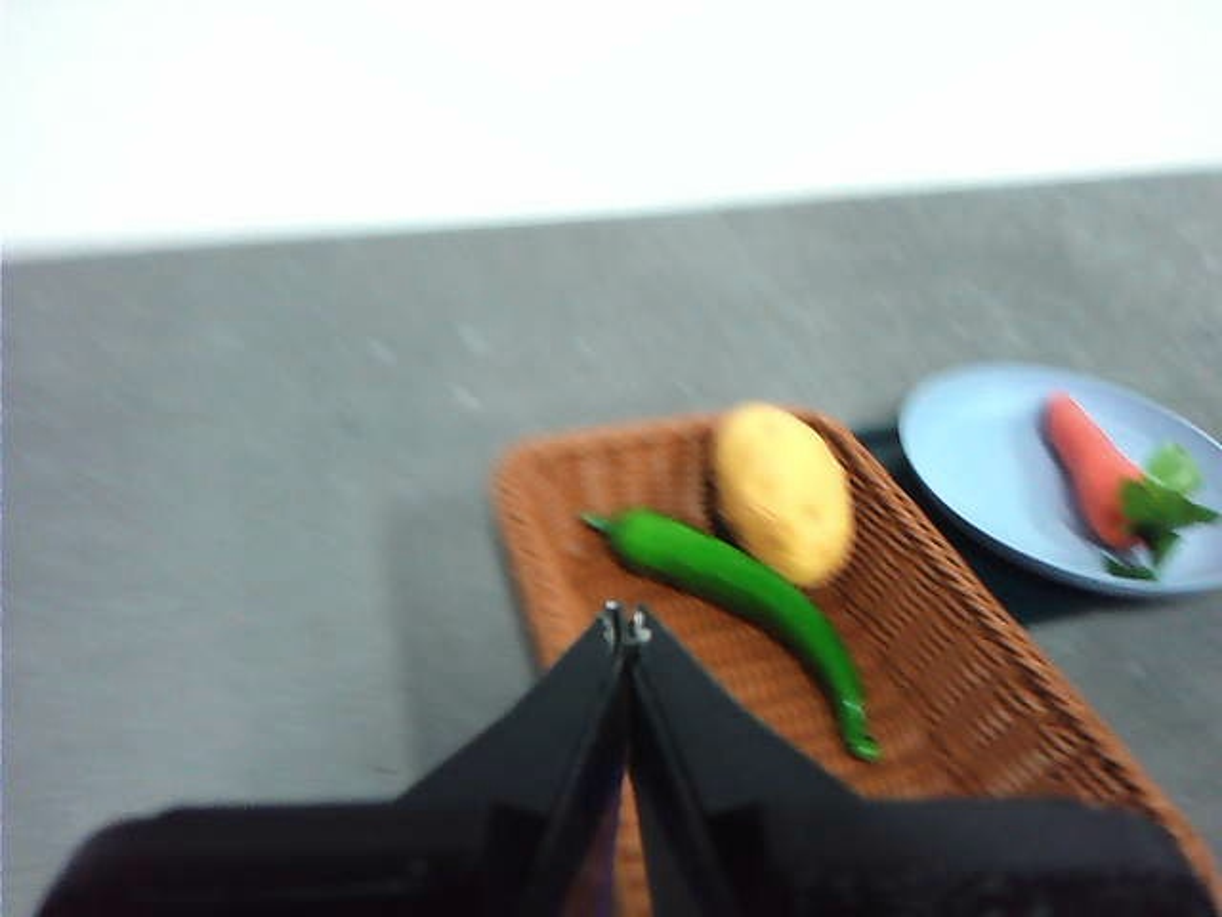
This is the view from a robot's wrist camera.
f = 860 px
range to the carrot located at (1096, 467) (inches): 20
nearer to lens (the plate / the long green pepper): long green pepper
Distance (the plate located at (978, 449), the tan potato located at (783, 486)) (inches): 8
